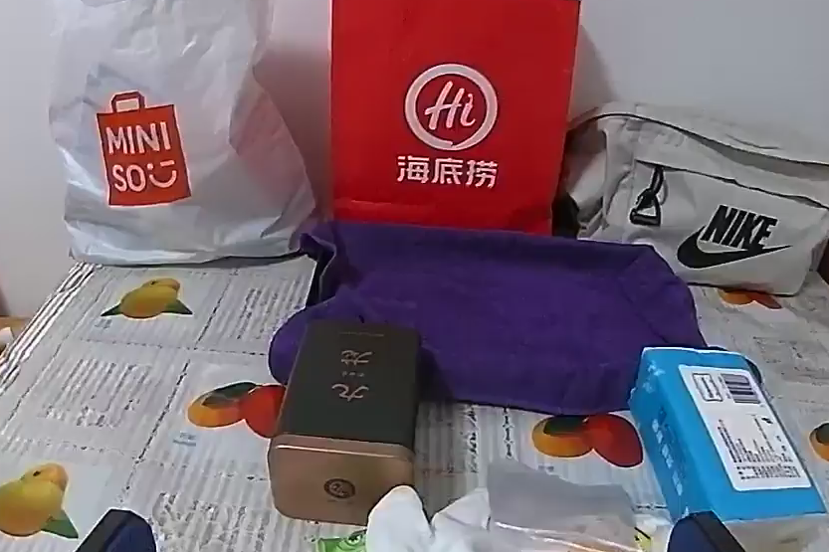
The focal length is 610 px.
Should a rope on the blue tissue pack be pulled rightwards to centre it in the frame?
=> no
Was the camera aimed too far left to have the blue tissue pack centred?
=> yes
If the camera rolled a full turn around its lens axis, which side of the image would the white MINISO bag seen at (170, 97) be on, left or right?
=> left
